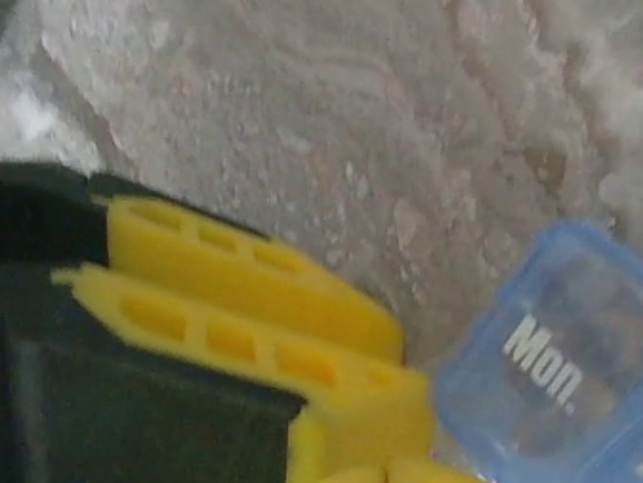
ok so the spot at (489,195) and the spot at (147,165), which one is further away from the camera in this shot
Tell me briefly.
The spot at (147,165), by depth.
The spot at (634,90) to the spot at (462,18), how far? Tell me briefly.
0.045 metres
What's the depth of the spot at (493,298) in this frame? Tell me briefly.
It's about 0.143 metres away.
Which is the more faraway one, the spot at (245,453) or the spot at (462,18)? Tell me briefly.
That would be the spot at (462,18).
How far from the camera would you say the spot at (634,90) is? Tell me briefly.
Looks like 0.130 metres.
